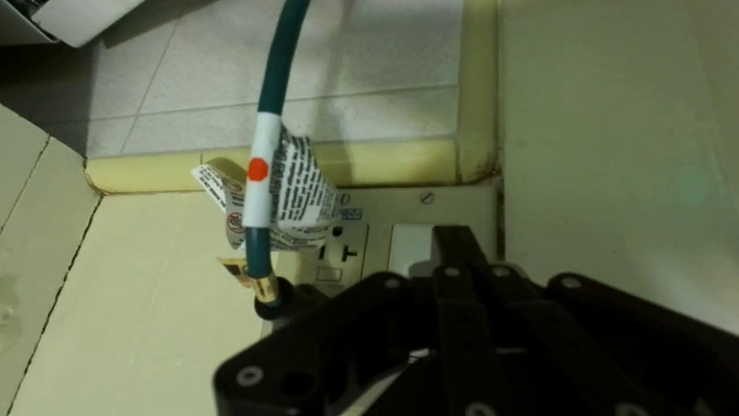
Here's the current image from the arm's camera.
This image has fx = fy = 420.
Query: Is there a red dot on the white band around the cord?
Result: Yes, there is.
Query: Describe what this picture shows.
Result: A black robot gripper is in front of a wall outlet with a dark green cord plugged in, beside pale tiles with yellowish edging.
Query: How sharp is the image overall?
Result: It is somewhat soft and grainy, with the dark gripper in the foreground looking blurry.
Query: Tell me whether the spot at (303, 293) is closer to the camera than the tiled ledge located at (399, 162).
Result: Yes.
